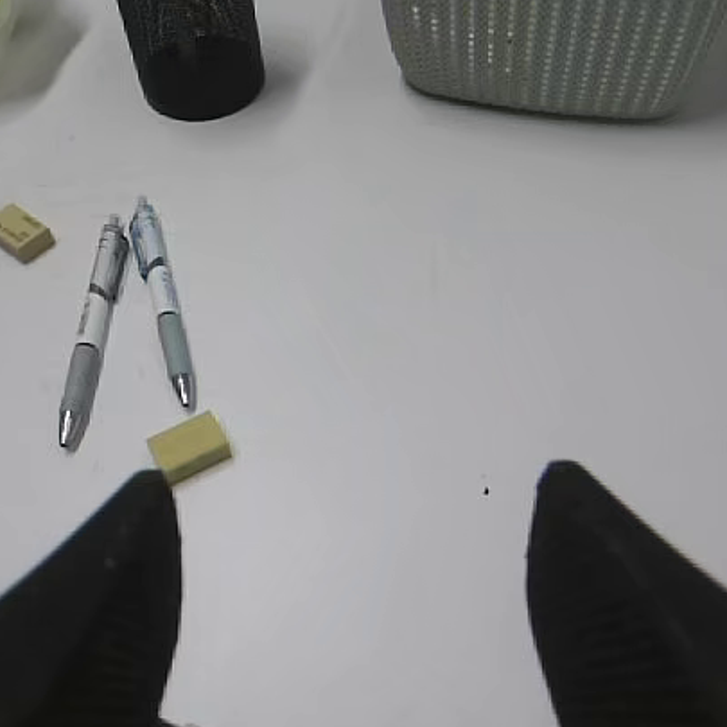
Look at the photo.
Operator: Which border of the frame, left or right, lies furthest from the eraser located at (192,447)?
(1) left
(2) right
Robot: (2) right
Operator: Would the basket located at (551,35) be left of centre in a horizontally flipped copy of this image?
(1) yes
(2) no
Robot: (1) yes
